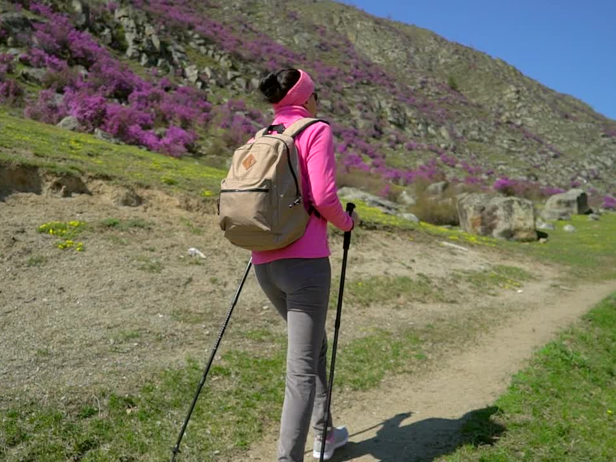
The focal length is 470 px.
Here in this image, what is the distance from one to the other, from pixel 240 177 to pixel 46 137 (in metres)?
13.9

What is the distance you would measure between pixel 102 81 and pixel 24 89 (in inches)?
215

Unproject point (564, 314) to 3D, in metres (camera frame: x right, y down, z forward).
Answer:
(5.94, 1.95, 11.52)

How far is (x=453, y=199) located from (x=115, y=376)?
85.1 ft

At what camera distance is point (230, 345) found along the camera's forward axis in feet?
22.6

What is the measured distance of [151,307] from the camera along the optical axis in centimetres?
773

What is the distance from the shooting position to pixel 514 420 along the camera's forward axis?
5.23 metres

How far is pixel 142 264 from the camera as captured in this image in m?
9.30

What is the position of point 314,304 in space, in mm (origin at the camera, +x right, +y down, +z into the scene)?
(41, 491, 3178)

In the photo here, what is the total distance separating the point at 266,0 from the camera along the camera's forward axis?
77.1 metres

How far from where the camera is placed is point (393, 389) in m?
6.36

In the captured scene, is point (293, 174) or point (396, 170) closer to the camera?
point (293, 174)

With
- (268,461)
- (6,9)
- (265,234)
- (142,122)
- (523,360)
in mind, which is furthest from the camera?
(6,9)

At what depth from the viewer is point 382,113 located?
2147 inches

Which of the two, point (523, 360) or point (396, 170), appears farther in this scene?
point (396, 170)

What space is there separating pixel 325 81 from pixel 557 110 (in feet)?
142

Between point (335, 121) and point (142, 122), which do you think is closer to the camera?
point (142, 122)

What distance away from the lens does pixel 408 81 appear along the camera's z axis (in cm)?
7080

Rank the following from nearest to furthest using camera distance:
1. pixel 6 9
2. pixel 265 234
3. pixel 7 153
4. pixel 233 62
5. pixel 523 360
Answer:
pixel 265 234 → pixel 523 360 → pixel 7 153 → pixel 6 9 → pixel 233 62

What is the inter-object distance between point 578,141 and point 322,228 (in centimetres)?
7513

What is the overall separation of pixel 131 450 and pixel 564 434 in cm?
430

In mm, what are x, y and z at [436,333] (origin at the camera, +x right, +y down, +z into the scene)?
(2380, 1928, 9080)

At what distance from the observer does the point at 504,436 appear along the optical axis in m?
4.86
